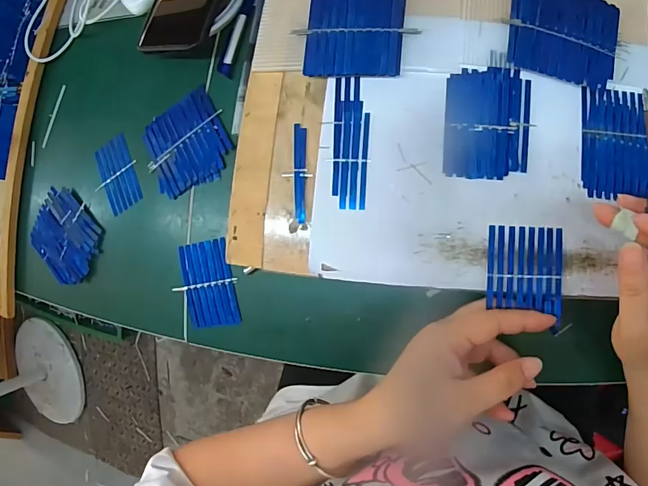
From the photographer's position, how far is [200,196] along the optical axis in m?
0.380

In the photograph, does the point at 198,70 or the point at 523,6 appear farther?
the point at 198,70

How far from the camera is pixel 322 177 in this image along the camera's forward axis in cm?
32.5

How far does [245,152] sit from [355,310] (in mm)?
147

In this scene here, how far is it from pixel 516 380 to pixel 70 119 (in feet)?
1.542

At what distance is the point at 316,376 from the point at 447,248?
25.0 cm

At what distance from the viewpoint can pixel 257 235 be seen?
339 mm

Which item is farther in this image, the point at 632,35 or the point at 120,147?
the point at 120,147

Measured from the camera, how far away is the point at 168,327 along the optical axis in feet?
1.283

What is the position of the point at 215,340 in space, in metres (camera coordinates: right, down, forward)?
(-0.095, 0.083, 0.379)

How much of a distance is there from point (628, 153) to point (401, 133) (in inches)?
6.64

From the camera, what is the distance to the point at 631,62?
262mm

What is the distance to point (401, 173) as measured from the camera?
1.023 ft

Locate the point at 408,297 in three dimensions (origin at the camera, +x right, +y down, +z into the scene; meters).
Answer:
(0.062, 0.041, 0.337)

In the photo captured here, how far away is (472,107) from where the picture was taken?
0.296 meters

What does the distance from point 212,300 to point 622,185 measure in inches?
13.22

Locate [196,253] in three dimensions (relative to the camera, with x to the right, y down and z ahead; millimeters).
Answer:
(-110, 11, 381)

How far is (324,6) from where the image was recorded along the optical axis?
1.022 ft

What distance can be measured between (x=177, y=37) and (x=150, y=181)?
0.128 m

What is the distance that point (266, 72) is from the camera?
0.335 meters
